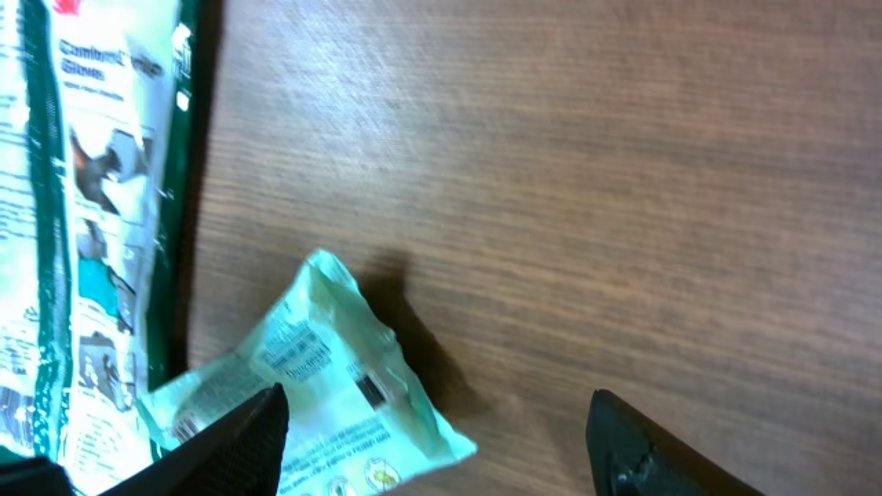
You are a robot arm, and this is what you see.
In the gripper frame, where vertically is the barcode @ 22,438 compared with the gripper's line of pointing (inches)? Roughly is fine. Format: JSON Use signs: + is up. -> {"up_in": -5}
How far to the left or right of where the gripper is pointing is the barcode @ 22,438 (inches)? Roughly is fine. Format: JSON Count left as positive. -> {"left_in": 9}
how far in front of the tool tip is the barcode @ 22,438, along the approach
I need it in inches. Roughly is fine. Format: JSON -> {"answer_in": 4}
In this picture, how far from the camera is the packet @ 372,436 (inches)? Roughly is fine. Format: JSON -> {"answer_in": 5}
Does the packet @ 372,436 appear on the left or right relative to the tool tip? Format: JSON -> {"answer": "left"}
